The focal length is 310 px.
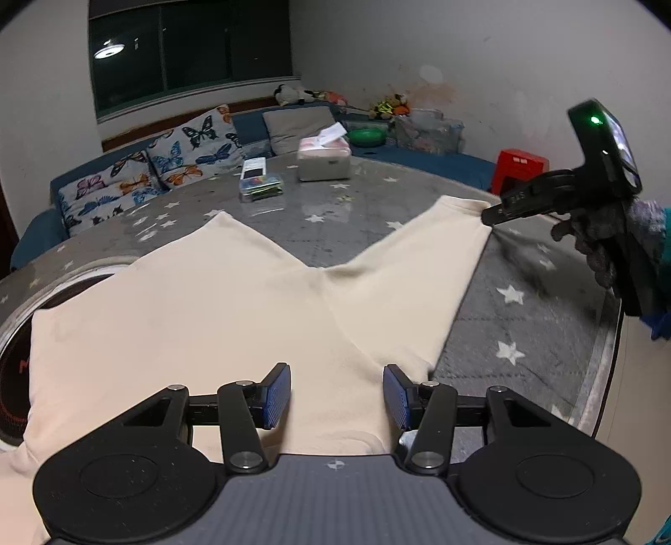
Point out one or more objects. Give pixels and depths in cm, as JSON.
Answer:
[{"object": "tissue box", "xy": [323, 162], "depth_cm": 47.2}, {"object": "grey star-patterned cloth", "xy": [524, 319], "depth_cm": 21.5}]

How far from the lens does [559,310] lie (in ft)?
0.720

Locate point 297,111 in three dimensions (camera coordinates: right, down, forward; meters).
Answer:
(-0.312, -1.394, 2.071)

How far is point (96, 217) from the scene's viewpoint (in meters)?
1.259

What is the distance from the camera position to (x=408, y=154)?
1834 millimetres

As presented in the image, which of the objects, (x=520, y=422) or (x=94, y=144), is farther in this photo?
(x=94, y=144)

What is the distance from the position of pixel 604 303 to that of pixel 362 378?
0.836ft

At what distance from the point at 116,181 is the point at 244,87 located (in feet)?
5.227

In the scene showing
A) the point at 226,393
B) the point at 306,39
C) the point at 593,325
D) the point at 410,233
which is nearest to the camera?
the point at 226,393

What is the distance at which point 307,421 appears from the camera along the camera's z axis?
0.153 m

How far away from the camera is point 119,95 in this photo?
1711mm

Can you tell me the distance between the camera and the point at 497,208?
0.283 metres

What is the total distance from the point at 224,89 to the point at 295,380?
9.517 ft

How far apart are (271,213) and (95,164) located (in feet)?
5.945

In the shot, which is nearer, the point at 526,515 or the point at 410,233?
the point at 526,515

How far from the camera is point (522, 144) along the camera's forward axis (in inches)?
62.52

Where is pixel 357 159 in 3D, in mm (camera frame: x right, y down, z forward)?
(41, -279, 601)

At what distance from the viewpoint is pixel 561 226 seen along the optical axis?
230 mm
